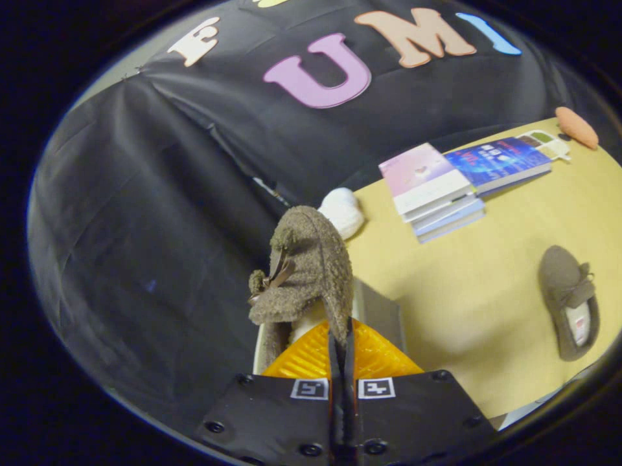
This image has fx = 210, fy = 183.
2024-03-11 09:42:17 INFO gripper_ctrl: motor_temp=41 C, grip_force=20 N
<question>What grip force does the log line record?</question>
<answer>20 N</answer>
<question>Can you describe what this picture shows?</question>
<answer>A gripper with orange-yellow fingers holds a brown shoe above a pale box, with a matching shoe and some books on a light wood surface and large colourful letters on black cloth behind.</answer>
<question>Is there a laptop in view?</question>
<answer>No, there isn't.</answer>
<question>what depth is the spot at (251,102) at
Tell me briefly.</question>
<answer>60.4 centimetres, roughly.</answer>
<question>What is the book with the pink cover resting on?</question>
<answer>It is resting on top of other books.</answer>
<question>Does the yellow bench located at (481,292) lie farther from the camera than the spot at (253,221)?</question>
<answer>no</answer>
